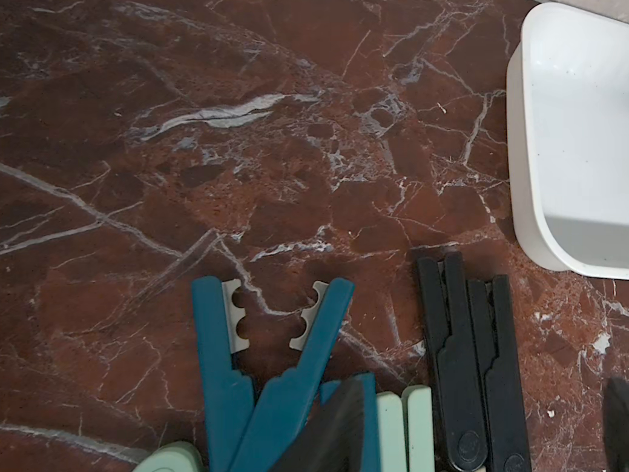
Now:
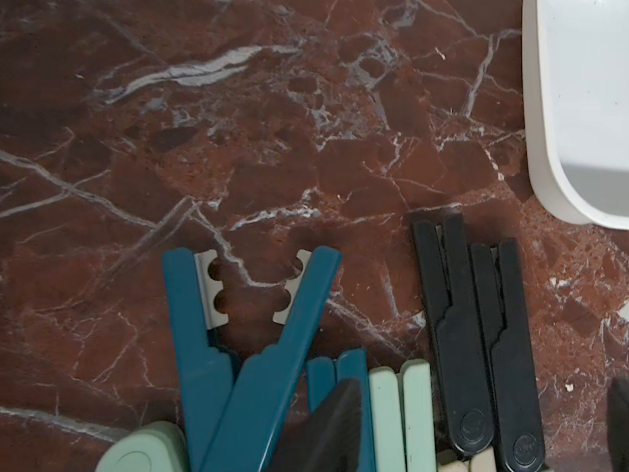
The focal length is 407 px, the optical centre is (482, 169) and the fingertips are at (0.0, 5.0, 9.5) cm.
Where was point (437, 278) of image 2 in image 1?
[438, 309]
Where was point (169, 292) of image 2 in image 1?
[197, 318]
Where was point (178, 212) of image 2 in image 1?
[203, 244]
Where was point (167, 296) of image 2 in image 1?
[194, 322]
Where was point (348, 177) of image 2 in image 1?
[358, 215]
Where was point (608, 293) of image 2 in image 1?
[584, 327]
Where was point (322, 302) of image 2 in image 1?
[336, 329]
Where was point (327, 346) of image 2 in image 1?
[335, 371]
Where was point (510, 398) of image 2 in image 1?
[501, 421]
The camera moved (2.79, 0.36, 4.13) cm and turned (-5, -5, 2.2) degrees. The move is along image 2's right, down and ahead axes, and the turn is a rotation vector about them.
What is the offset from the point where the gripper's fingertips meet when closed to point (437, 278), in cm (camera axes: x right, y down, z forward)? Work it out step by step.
Same point in image 1: (438, 309)
Lens distortion: small
With the camera's turn undone = (438, 309) rotated by (5, 5, -2.2) degrees = (479, 271)
Parallax in x = 479 − 437 = 42 px
Pixels from centre = 479 − 482 = -3 px
Depth = (focal length × move right − pixels from centre × move ahead) / parallax = (407 × 2.79 − (-3) × 4.13) / 42 = (1135.53 − (-12.39)) / 42 = 1147.92 / 42 = 27.3 cm
Right of the camera ≈ -3.0 cm
Down from the camera ≈ 6.8 cm
Offset = (right, down, depth) − fingertips = (-3.0, 6.8, 27.3) − (0.0, 5.0, 9.5) = (-3.0, 1.8, 17.8) cm
Between the fingers? no
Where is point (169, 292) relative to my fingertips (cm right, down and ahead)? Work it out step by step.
Same point in image 1: (197, 318)
Lens distortion: small
With the camera's turn undone = (197, 318) rotated by (5, 5, -2.2) degrees = (258, 281)
Parallax in x = 258 − 169 = 89 px
Pixels from centre = 258 − 482 = -224 px
Depth = (focal length × move right − pixels from centre × move ahead) / parallax = (407 × 2.79 − (-224) × 4.13) / 89 = (1135.53 − (-925.12)) / 89 = 2060.65 / 89 = 23.2 cm
Right of the camera ≈ -17.9 cm
Down from the camera ≈ 6.5 cm
Offset = (right, down, depth) − fingertips = (-17.9, 6.5, 23.2) − (0.0, 5.0, 9.5) = (-17.9, 1.5, 13.7) cm
Between the fingers? no
